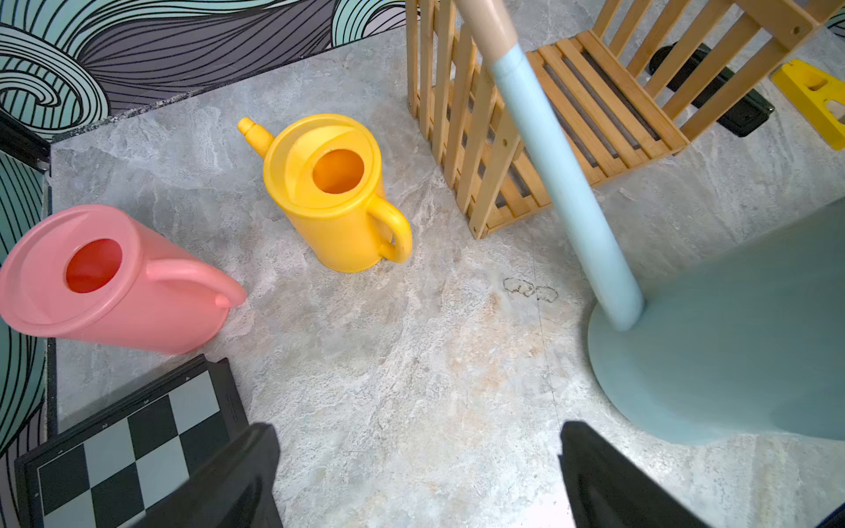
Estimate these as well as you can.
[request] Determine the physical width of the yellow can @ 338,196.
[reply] 3.3 inches
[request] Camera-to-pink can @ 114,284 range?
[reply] 8.1 inches
